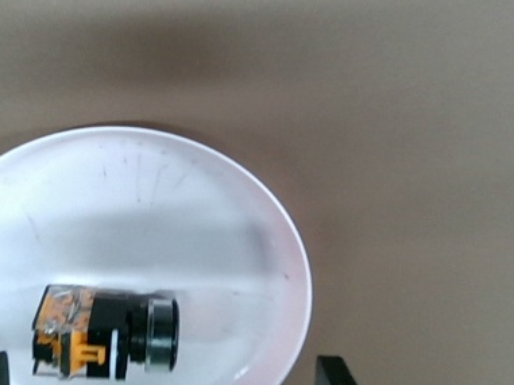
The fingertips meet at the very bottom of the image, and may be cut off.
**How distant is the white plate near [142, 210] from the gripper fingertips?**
99 mm

